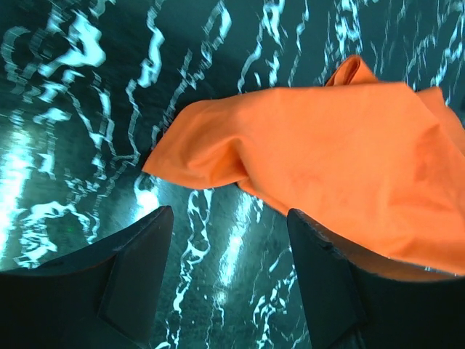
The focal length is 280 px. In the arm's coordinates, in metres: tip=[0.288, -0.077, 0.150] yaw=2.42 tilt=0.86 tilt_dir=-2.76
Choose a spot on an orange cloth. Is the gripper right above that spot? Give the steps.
Orange cloth: pixel (360, 152)
Spot straight below the gripper: (168, 182)
Gap right in the picture ≈ 0.217 m
Gap up in the picture ≈ 0.027 m
Picture right, in the arm's axes = (cos(yaw), sin(yaw)) = (cos(2.42), sin(2.42)) = (-0.751, 0.661)
Picture up, in the arm's axes = (-sin(yaw), cos(yaw)) = (-0.661, -0.751)
Move = gap right × picture right + gap up × picture up = 0.217 × (-0.751, 0.661) + 0.027 × (-0.661, -0.751) = (-0.181, 0.123) m
Target = tip + move = (0.288, -0.077) + (-0.181, 0.123) = (0.107, 0.046) m
Length of the move = √((-0.181)² + 0.123²) = 0.219 m
Lined up (within 0.02 m)? 0.219 ≥ 0.02, so no
